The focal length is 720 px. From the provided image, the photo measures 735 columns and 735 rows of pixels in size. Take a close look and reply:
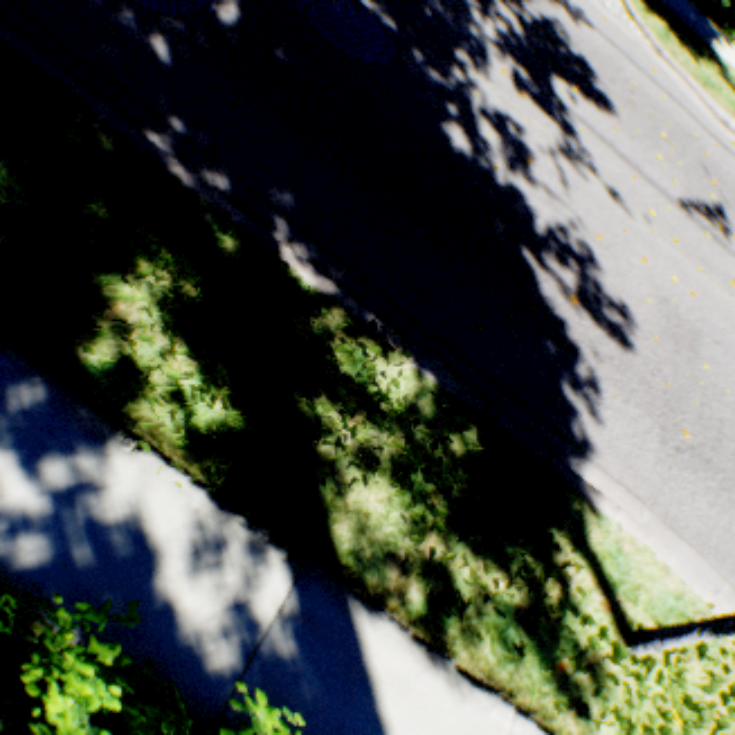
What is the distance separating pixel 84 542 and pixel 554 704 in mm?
3327

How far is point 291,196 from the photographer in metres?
6.23

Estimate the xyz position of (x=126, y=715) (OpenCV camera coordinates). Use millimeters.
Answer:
(-999, 1452, 2923)

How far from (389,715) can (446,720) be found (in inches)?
16.3

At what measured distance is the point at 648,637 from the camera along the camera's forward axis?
5369mm

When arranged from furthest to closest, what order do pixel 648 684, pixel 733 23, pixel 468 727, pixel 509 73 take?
pixel 733 23 → pixel 509 73 → pixel 648 684 → pixel 468 727

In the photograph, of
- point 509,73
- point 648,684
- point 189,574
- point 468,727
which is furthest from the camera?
point 509,73

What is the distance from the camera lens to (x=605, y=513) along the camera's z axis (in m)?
6.14

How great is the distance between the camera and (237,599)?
4.20 meters

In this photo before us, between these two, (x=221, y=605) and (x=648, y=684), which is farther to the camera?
(x=648, y=684)

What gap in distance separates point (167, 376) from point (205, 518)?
97cm

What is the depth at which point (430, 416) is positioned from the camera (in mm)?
5658

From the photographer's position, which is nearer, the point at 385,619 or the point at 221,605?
the point at 221,605

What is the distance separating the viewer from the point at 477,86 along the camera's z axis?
8.70 meters

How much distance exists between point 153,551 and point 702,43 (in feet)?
44.7

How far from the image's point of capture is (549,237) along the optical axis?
7941mm

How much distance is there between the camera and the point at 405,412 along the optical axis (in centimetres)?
555

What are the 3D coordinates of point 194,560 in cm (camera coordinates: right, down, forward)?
(-102, 115, 418)

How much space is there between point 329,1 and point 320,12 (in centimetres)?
30

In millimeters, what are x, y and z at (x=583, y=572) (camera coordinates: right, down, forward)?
(1695, 1625, 5687)

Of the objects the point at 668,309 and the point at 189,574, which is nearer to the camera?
the point at 189,574

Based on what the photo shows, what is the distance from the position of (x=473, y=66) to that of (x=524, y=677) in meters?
7.00

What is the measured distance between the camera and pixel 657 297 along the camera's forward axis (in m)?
8.47
